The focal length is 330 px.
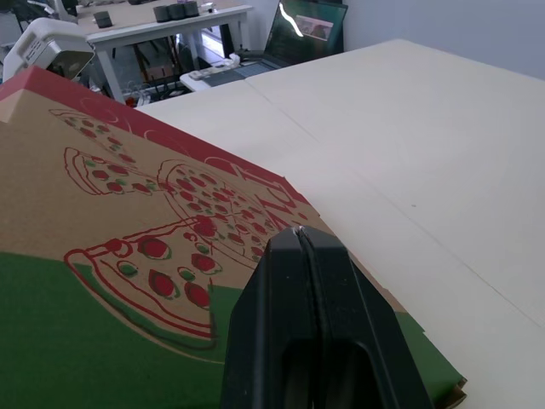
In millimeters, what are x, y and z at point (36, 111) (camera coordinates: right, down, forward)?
(-114, -45, 161)

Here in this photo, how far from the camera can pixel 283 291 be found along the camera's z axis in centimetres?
6.5

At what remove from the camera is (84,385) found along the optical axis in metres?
0.070

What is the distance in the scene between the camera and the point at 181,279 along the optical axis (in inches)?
4.53

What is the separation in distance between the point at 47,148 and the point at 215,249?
0.081 meters

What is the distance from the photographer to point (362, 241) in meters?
0.313

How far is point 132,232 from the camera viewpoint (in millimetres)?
122

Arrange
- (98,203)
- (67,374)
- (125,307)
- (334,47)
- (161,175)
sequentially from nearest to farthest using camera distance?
(67,374) → (125,307) → (98,203) → (161,175) → (334,47)

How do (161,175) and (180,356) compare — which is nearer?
(180,356)

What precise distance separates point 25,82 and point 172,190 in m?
0.103

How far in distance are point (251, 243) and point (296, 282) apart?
108 millimetres

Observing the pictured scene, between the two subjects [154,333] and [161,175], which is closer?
[154,333]

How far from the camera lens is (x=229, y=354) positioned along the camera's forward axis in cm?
6.0

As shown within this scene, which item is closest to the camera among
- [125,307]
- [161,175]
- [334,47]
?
[125,307]

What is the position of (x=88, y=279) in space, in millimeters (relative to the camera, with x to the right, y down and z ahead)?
(-51, 21, 92)

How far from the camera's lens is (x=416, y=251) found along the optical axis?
0.971 ft

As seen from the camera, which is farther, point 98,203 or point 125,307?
point 98,203

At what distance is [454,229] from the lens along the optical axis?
1.018 feet

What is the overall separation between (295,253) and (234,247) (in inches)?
3.49

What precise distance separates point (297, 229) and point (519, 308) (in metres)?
0.245

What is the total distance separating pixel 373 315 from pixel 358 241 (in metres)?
0.258

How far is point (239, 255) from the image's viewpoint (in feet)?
0.507

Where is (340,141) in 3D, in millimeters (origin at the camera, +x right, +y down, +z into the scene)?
(95, -89, 463)
